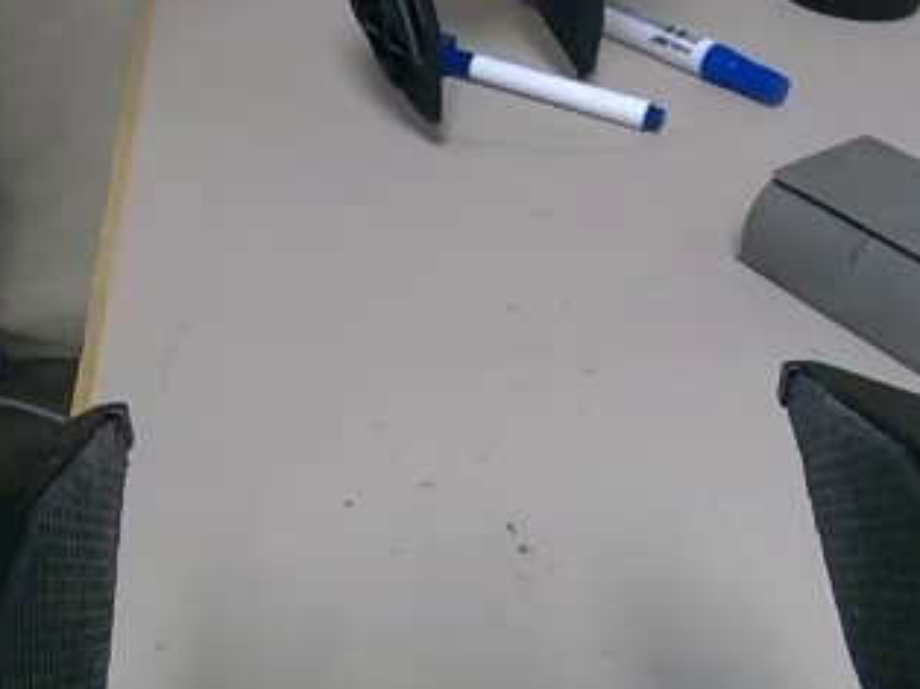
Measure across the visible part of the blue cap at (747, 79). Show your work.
Real span: about 3.3 cm
Edges: (705, 58), (786, 99)
Span in pixels = sqrt((786 - 705)^2 + (99 - 58)^2) = 91 px
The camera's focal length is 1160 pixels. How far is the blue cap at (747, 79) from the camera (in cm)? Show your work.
Depth = focal length * real span / span in pixels = 1160 * 3.3 / 91 = 42.1 cm
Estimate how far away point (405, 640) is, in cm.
21.2
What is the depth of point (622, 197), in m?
0.350
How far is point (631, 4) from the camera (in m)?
0.481
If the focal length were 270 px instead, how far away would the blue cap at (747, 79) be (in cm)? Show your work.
Depth = focal length * real span / span in pixels = 270 * 3.3 / 91 = 9.8 cm
